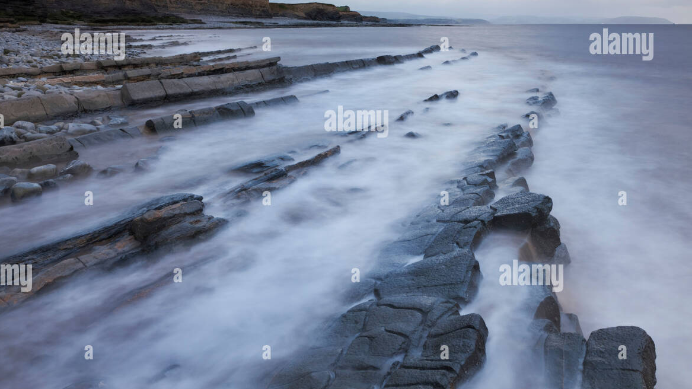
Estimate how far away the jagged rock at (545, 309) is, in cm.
306.4
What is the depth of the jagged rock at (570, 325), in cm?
315.6
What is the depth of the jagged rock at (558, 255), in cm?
395.1
